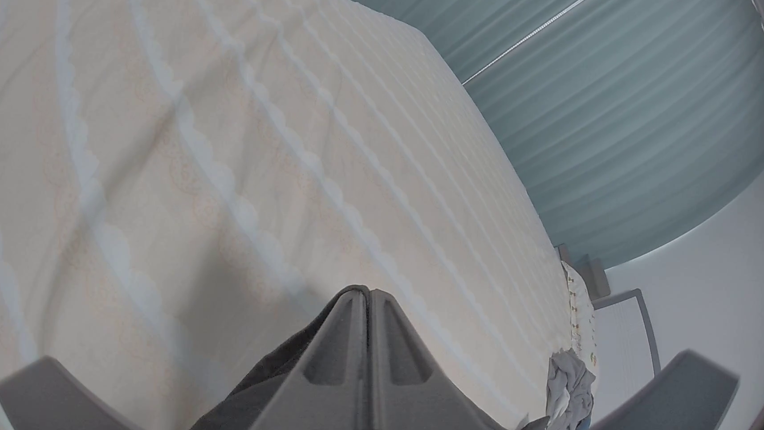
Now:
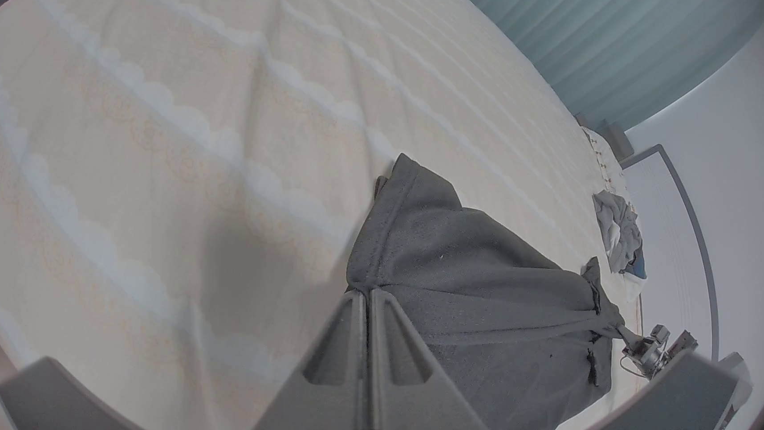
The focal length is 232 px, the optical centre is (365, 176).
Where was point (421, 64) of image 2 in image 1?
[358, 233]
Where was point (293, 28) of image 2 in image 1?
[169, 164]
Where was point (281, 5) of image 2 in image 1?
[180, 116]
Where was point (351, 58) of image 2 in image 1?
[231, 229]
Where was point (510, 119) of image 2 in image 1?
[471, 296]
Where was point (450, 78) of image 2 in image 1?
[398, 250]
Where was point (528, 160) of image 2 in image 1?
[472, 356]
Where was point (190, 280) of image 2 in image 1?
moved
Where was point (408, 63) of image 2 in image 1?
[333, 233]
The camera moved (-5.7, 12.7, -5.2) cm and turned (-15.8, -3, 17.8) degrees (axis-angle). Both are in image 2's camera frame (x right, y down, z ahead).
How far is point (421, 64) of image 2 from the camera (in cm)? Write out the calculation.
In image 1: (358, 233)
Lens distortion: too large to triangulate
Depth by eye ≈ 25.9 cm
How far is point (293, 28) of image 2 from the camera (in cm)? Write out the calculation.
In image 1: (169, 164)
Lens distortion: too large to triangulate
Depth by eye ≈ 17.7 cm
